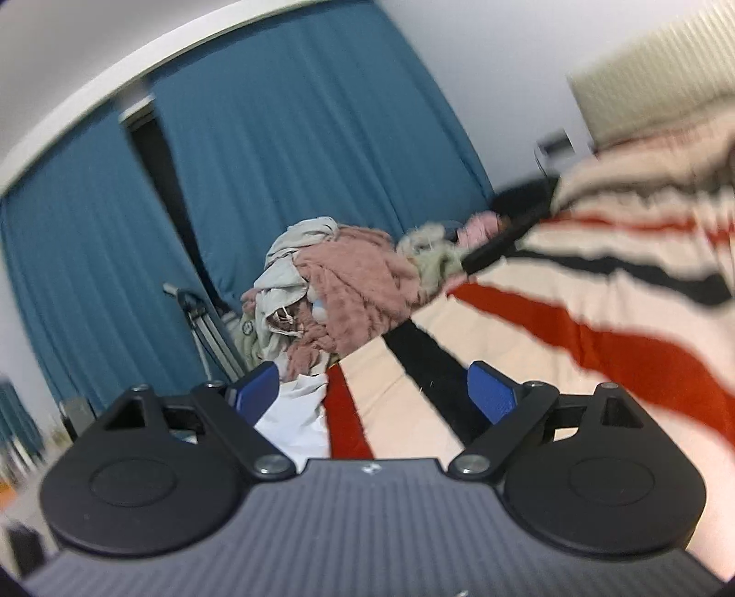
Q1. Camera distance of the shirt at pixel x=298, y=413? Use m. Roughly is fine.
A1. 0.62 metres

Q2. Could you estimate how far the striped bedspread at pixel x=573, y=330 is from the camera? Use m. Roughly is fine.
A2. 0.45 metres

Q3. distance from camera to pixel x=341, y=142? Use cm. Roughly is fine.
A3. 178 centimetres

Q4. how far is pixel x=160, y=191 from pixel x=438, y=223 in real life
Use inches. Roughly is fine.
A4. 64 inches

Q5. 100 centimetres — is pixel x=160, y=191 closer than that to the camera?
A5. no

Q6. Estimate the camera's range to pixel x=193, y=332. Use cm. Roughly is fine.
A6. 147 centimetres

